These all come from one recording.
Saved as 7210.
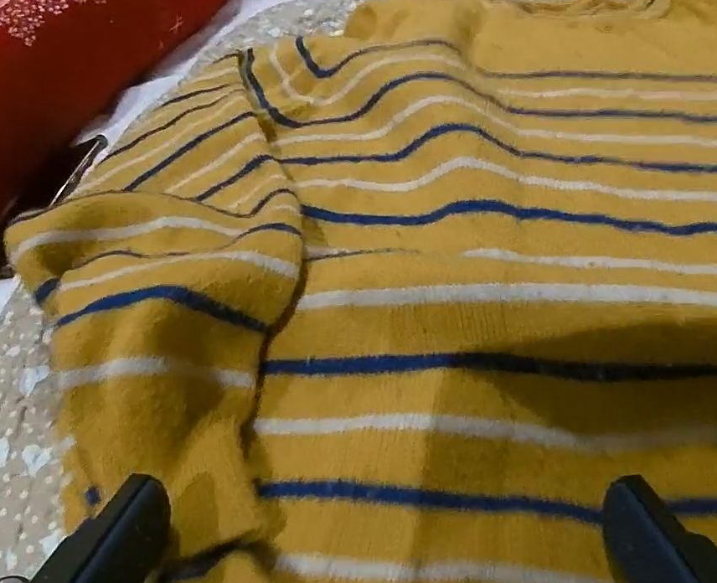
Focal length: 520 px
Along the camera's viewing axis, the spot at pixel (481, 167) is 182mm out.
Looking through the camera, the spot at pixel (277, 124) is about 256mm away.
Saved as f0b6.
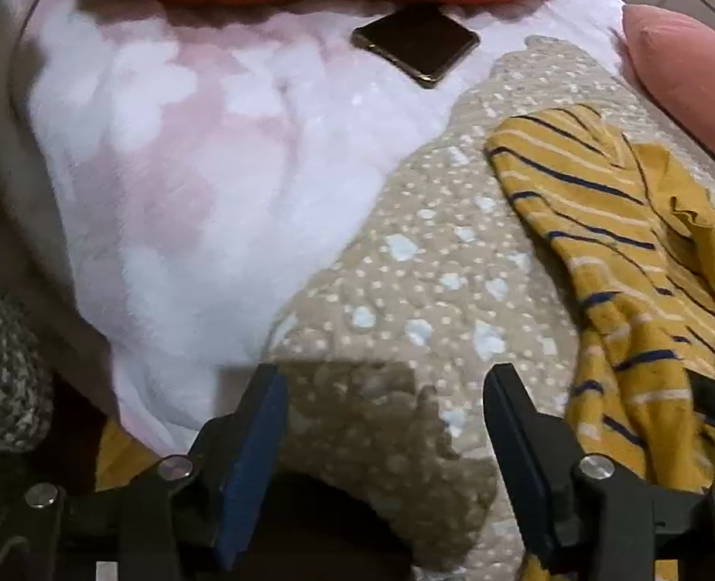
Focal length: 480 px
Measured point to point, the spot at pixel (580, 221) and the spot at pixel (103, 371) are 372mm apart.
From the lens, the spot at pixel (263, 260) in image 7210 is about 153mm away.
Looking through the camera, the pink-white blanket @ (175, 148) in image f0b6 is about 204mm away.
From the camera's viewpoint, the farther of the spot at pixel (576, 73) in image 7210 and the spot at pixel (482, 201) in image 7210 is the spot at pixel (576, 73) in image 7210.
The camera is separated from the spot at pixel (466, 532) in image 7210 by 104mm.
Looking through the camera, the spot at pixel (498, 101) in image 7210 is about 227mm away.
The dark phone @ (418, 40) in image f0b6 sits 364mm from the camera.
